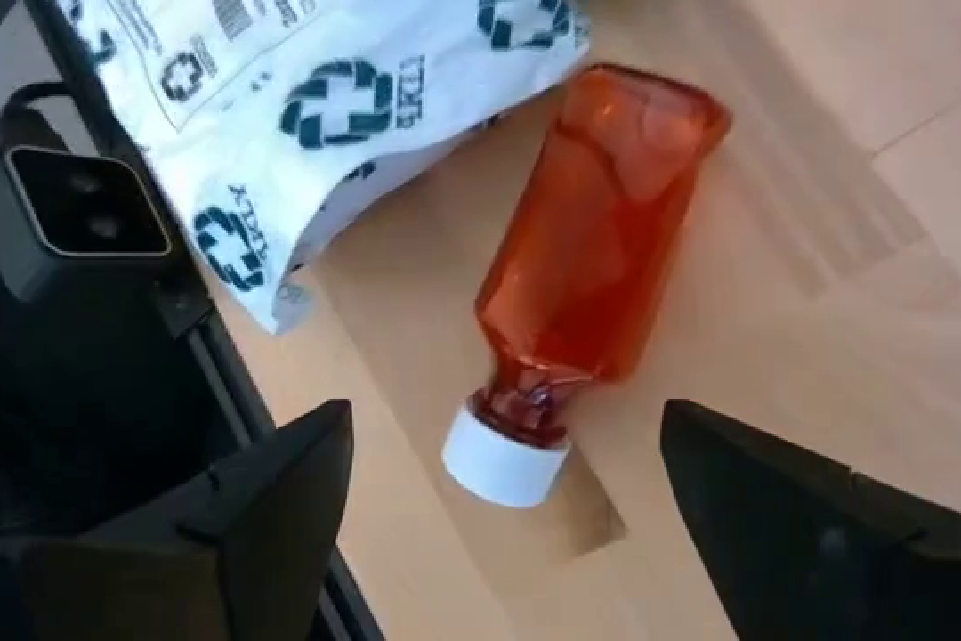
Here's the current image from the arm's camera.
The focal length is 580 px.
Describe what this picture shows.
A translucent reddish-orange bottle with a white cap lies on a tan surface between two dark gripper fingers, near a white package printed with dark cross logos and some black equipment on the left.

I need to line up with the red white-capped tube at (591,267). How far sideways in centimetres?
Should be 2.0 cm to the right.

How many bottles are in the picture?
There is one bottle.

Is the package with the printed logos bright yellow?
No, the package with the printed logos is white.

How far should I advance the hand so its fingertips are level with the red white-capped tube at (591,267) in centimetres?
Estimated 2.4 cm.

